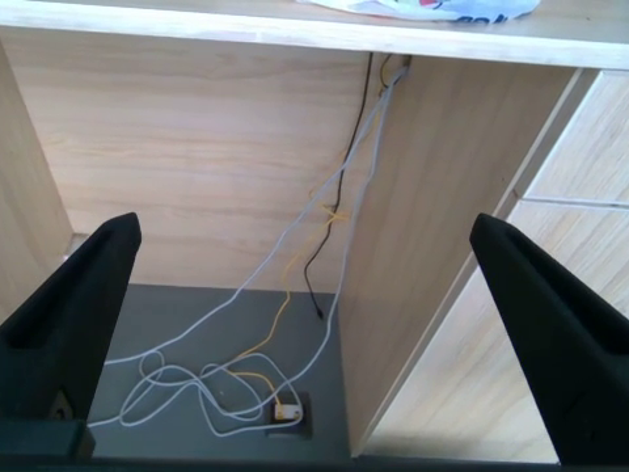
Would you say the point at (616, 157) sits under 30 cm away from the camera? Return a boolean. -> False
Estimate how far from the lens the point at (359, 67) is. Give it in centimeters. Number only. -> 86.9
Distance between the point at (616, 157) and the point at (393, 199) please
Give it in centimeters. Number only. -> 46.6
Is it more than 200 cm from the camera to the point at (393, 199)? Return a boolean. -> False
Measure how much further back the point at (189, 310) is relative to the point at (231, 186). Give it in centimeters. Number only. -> 20.5
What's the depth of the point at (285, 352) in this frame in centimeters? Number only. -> 121.8
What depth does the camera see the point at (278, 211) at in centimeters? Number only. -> 112.3
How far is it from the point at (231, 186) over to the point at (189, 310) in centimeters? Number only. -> 42.6
